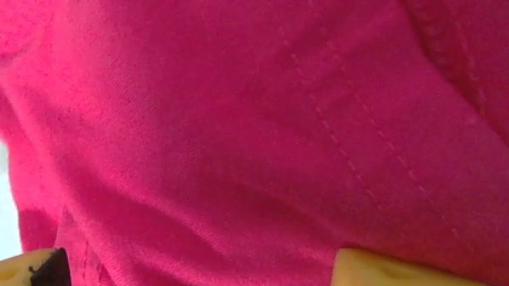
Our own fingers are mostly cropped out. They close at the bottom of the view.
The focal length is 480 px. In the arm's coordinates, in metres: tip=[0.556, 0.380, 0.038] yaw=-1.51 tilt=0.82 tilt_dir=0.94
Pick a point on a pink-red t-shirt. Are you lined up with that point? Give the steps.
Pink-red t-shirt: at (235, 39)
Spot straight below the gripper: (217, 266)
Error right in the picture ~ 0.006 m
Error up in the picture ~ 0.046 m
Picture right, in the arm's axes = (cos(yaw), sin(yaw)) = (cos(-1.51), sin(-1.51)) = (0.061, -0.998)
Picture up, in the arm's axes = (-sin(yaw), cos(yaw)) = (0.998, 0.061)
Move = error right * picture right + error up * picture up = 0.006 * (0.061, -0.998) + 0.046 * (0.998, 0.061) = (0.046, -0.003) m
Goal = tip + move = (0.556, 0.380) + (0.046, -0.003) = (0.602, 0.377) m
Length of the move = sqrt(0.046**2 + (-0.003)**2) = 0.046 m
Lined up (within 0.02 m)? 0.046 >= 0.02, so no
